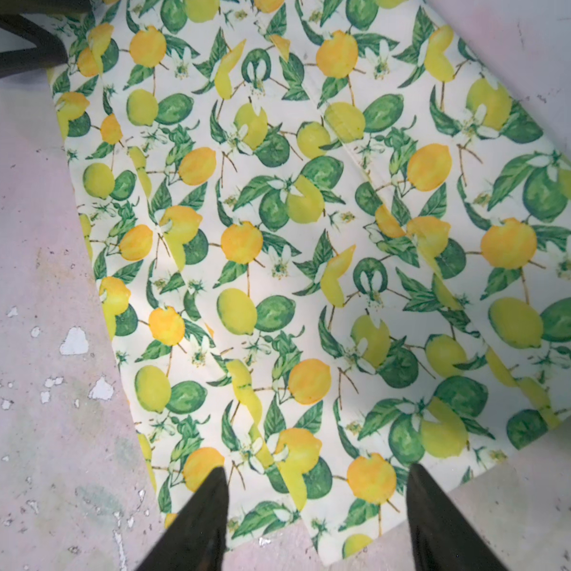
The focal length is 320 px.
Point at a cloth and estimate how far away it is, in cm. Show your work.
Location: (379, 290)
Endpoints: (112, 342), (516, 100)
Apparent span = √((516 − 112)² + (342 − 100)²) = 471 px
Real span ≈ 27.2 cm
Distance from the camera = focal length × real span / apparent span = 320 × 27.2 / 471 = 18.5 cm
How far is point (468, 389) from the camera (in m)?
0.166
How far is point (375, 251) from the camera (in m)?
0.181
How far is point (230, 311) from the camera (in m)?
0.191
